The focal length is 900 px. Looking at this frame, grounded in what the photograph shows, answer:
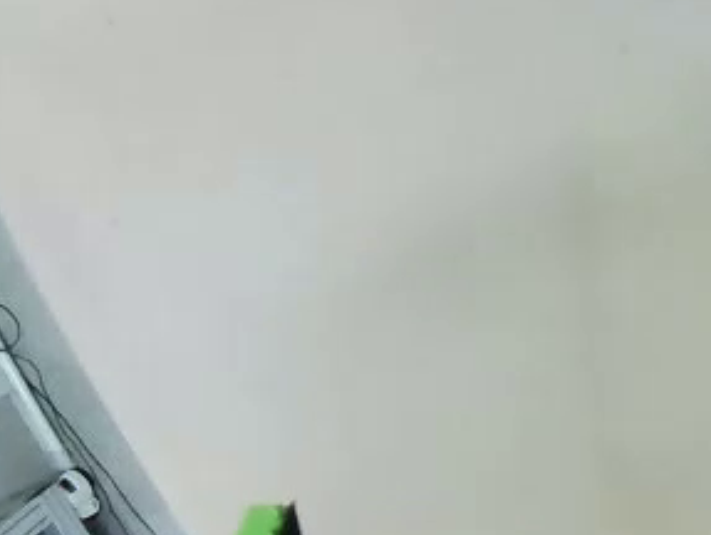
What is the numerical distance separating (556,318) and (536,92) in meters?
0.088

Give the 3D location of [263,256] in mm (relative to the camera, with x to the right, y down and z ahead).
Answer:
(-40, -5, 387)

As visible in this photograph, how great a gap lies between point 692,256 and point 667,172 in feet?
0.108

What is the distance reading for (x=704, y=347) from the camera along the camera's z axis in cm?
31.8

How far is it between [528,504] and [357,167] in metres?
0.161

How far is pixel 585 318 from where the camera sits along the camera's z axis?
13.17 inches

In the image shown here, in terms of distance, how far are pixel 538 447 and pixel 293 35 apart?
0.638 ft

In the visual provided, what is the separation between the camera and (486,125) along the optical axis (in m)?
0.325

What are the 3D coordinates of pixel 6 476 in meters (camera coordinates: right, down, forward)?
(-0.754, 0.435, 1.785)

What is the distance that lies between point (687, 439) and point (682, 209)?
3.76 inches

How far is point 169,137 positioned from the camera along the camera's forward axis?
0.387 m

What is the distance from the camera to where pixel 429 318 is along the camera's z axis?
1.191 feet

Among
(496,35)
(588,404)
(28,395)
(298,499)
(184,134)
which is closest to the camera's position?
(496,35)

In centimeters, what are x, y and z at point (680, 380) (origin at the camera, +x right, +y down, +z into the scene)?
(12.3, 4.4, 32.6)

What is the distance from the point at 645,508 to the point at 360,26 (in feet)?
0.745

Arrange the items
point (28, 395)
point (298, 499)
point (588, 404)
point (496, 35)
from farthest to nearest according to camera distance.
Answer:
point (28, 395) > point (298, 499) > point (588, 404) > point (496, 35)

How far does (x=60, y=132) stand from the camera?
413 millimetres

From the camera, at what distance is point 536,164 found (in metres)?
0.322

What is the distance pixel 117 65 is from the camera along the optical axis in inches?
15.20

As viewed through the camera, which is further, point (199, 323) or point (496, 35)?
point (199, 323)

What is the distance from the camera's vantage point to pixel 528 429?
1.188 feet

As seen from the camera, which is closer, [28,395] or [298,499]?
[298,499]

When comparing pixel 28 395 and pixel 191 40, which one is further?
pixel 28 395
